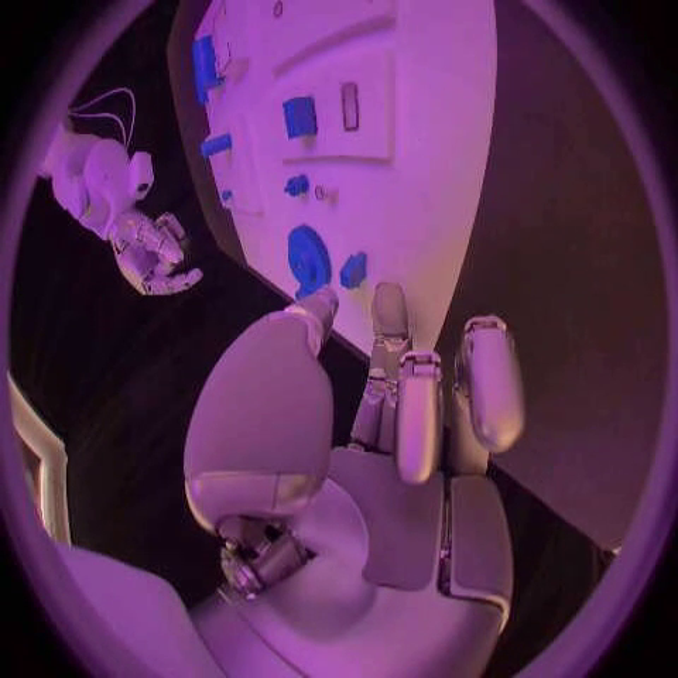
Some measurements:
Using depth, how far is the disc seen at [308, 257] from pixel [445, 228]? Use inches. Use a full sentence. In the real scene, the disc seen at [308, 257] and pixel [445, 228] are separated by 5.6 inches, point to point.
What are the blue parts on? They are on a pale board or table that looks pinkish-purple in this light.
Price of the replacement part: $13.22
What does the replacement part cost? The replacement part costs $13.22.
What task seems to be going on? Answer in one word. Assembly
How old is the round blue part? The photo can't show how old it is.
